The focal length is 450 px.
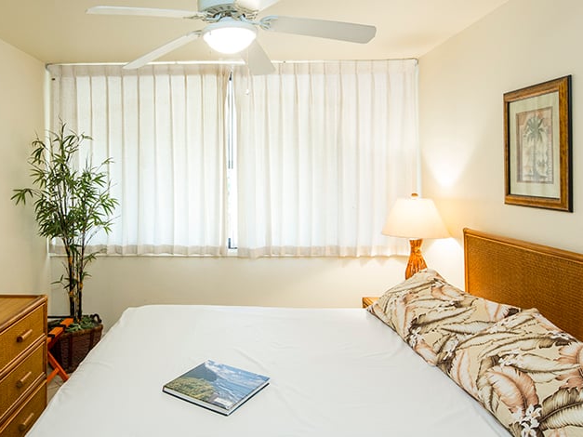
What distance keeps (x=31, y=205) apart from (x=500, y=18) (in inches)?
143

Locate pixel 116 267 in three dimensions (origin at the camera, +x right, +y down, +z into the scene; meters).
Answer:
(-1.55, 0.43, 3.90)

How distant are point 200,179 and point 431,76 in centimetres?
208

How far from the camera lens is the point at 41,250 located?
3740 mm

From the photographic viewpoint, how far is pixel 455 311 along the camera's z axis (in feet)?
7.41

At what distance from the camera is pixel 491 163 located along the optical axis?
286 cm

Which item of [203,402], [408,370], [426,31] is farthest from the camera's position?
[426,31]

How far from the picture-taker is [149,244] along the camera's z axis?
12.7ft

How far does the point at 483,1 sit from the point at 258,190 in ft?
7.03

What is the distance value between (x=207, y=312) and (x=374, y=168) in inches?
77.7

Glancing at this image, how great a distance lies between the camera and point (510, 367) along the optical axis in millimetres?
1686

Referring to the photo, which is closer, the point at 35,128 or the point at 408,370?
the point at 408,370

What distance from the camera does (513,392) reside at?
1.58 meters

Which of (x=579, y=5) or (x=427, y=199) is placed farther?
(x=427, y=199)

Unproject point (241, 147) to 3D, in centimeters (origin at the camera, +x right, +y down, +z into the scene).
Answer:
(-44, -61, 386)

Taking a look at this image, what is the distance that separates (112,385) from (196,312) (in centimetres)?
98

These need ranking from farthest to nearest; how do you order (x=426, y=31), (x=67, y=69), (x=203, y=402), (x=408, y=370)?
(x=67, y=69)
(x=426, y=31)
(x=408, y=370)
(x=203, y=402)

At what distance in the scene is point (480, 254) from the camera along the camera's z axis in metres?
2.91

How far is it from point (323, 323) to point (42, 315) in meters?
1.68

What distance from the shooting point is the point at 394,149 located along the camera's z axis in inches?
155

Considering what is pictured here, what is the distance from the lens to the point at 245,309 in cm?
290

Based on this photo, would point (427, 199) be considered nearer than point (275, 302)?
Yes

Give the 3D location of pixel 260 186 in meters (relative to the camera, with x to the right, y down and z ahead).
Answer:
(-0.27, -0.28, 3.92)
